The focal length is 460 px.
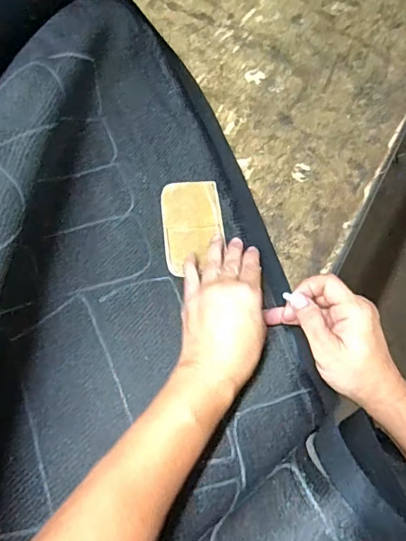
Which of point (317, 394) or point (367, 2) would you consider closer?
point (317, 394)

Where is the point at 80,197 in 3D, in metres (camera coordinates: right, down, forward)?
(-0.125, -0.074, 0.466)

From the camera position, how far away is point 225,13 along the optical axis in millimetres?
569

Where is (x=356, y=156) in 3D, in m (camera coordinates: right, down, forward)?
(0.167, -0.124, 0.493)

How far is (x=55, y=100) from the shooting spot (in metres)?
0.397

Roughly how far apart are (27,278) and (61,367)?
0.091 meters

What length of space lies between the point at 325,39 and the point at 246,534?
540 mm

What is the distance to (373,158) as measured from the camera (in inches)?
19.38

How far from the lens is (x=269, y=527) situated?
0.254m

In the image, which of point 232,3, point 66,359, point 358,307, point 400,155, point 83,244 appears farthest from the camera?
point 400,155

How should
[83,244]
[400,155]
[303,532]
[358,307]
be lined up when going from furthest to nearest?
1. [400,155]
2. [83,244]
3. [358,307]
4. [303,532]

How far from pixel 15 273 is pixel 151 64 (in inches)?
11.16

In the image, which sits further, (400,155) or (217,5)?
(400,155)

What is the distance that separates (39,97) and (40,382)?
24.0cm

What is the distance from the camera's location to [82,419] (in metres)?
0.386

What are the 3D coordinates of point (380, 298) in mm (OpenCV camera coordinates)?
(474, 75, 1224)

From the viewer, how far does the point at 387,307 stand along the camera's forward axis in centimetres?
122.1

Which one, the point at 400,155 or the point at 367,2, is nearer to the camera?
the point at 367,2

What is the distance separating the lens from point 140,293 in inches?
16.83

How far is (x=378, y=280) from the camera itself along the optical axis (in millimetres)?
1230

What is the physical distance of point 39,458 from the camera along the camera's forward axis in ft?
1.230

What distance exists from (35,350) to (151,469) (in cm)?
16.4

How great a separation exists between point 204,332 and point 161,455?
0.094 meters
